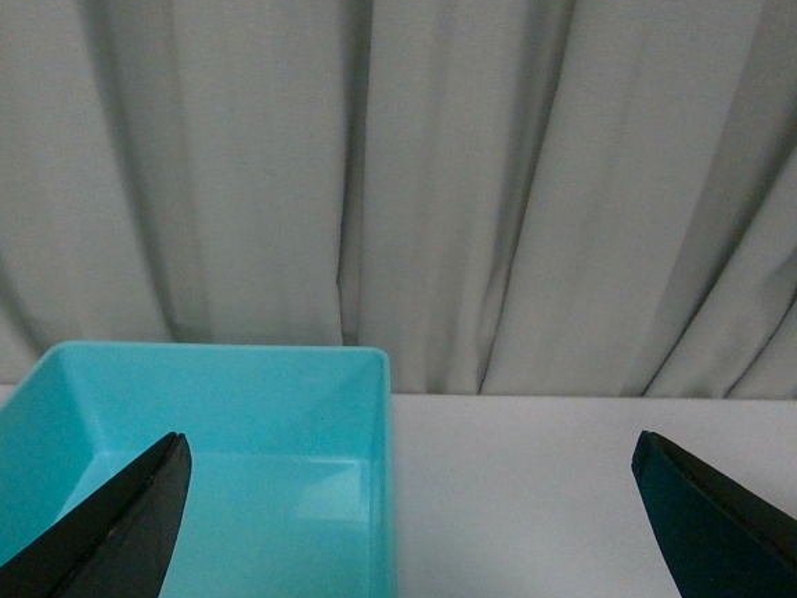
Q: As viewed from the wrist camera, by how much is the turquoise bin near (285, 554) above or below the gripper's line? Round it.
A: 0.25 meters down
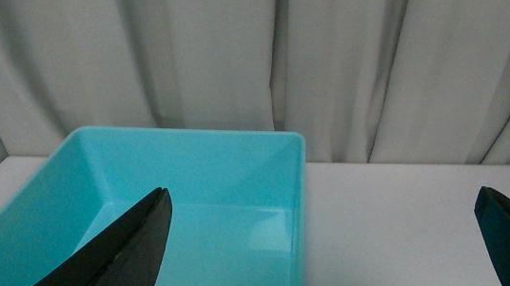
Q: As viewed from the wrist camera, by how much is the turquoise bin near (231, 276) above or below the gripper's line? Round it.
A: 0.25 meters down
